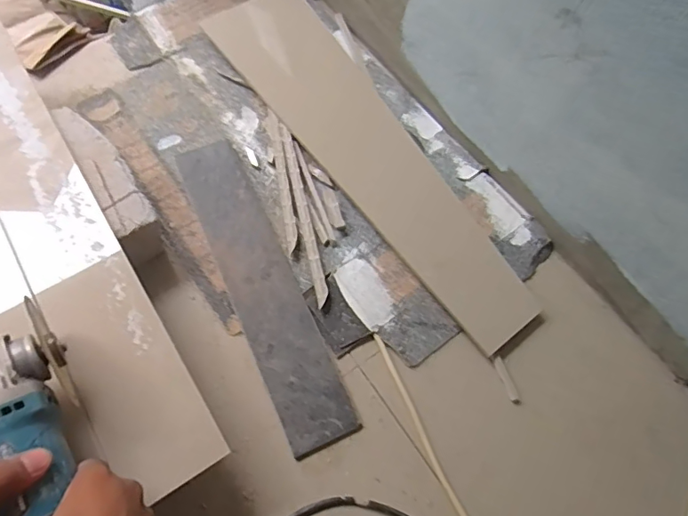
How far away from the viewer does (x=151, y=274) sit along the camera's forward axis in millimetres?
574

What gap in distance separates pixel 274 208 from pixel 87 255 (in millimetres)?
217

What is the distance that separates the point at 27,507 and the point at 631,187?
0.56 metres

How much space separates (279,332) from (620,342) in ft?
1.26

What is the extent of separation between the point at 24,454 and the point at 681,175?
56.0 cm

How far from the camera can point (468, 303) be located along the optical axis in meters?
0.58

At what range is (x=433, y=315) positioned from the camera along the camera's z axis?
1.887 ft

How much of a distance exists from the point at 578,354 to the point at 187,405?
417 millimetres

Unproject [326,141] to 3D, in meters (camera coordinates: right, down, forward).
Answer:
(-0.035, -0.231, 0.994)

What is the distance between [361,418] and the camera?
0.53 metres

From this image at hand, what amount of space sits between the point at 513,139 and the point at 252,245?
0.33 meters

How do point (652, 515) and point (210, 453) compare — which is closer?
point (210, 453)

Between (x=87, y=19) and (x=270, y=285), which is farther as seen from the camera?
(x=87, y=19)

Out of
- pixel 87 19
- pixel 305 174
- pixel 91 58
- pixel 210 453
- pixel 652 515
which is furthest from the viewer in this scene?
pixel 87 19

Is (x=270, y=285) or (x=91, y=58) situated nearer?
(x=270, y=285)

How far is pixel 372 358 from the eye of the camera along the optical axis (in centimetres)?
55.5

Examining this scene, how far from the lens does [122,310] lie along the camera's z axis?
1.561 ft

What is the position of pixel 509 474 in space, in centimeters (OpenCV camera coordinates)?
(16.8, 21.9, 50.5)

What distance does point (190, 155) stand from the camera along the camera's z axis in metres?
0.64

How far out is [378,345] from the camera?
1.833ft

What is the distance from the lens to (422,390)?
542mm

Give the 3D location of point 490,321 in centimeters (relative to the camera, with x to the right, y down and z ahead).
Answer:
(16.6, 7.2, 56.7)

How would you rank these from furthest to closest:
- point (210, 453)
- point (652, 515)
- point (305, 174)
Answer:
1. point (305, 174)
2. point (652, 515)
3. point (210, 453)
